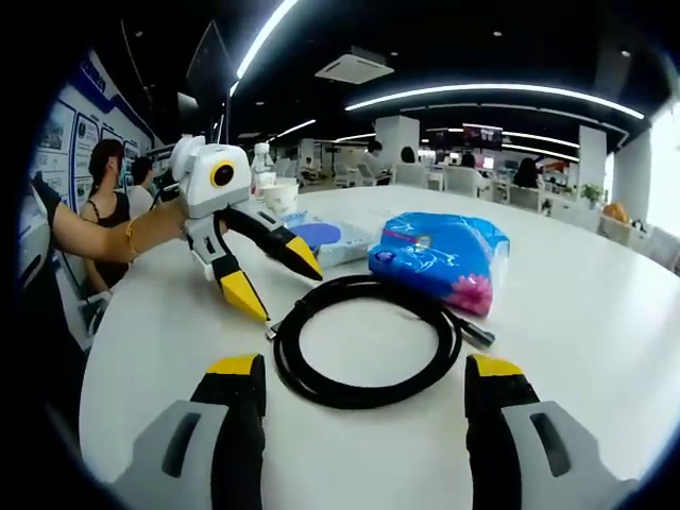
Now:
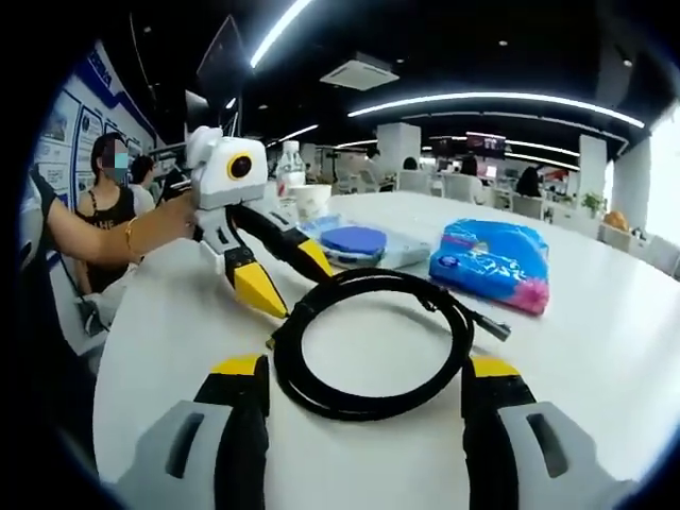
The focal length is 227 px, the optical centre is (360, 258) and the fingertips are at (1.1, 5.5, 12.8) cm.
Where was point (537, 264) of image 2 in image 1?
[481, 259]
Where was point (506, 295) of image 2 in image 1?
[444, 293]
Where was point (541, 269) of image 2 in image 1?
[484, 265]
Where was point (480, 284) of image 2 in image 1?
[416, 281]
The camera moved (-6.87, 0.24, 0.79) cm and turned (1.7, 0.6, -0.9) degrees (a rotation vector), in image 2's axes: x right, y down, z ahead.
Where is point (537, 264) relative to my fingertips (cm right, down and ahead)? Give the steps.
Match in image 1: (481, 259)
Lens distortion: too large to triangulate
Depth by eye ≈ 17.2 cm
Right of the camera ≈ 17.2 cm
Down from the camera ≈ 0.5 cm
Offset = (right, down, depth) - fingertips = (17.2, 0.5, 17.2) - (1.1, 5.5, 12.8) = (16.1, -5.0, 4.4) cm
Is that point where the fingertips would close? no
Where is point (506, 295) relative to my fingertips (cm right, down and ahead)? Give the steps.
Match in image 1: (444, 293)
Lens distortion: too large to triangulate
Depth by eye ≈ 18.5 cm
Right of the camera ≈ 14.1 cm
Down from the camera ≈ 3.6 cm
Offset = (right, down, depth) - fingertips = (14.1, 3.6, 18.5) - (1.1, 5.5, 12.8) = (13.0, -1.9, 5.7) cm
Is that point where the fingertips would close? no
